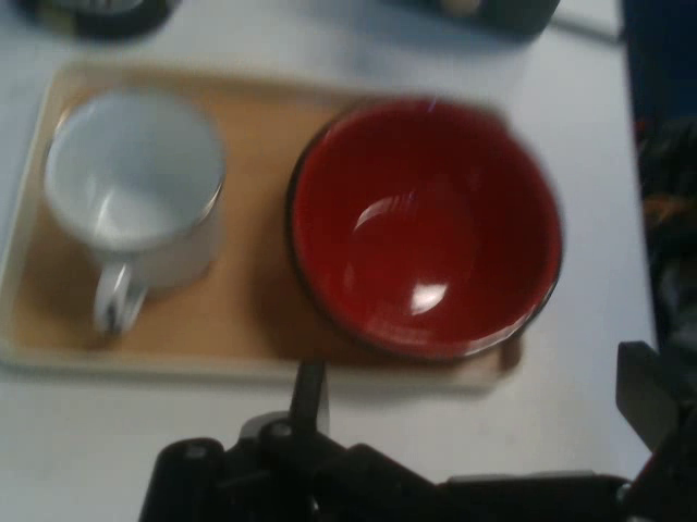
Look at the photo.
Input: Quick check: width of the mug? Reply in plain English.
Output: Width-wise, the mug comes in at 79 millimeters.
Input: how far between the tray at (256, 315) and the bowl at (425, 223)
Reply in plain English.
Output: The estimated distance from the bowl to the tray is 120 millimeters.
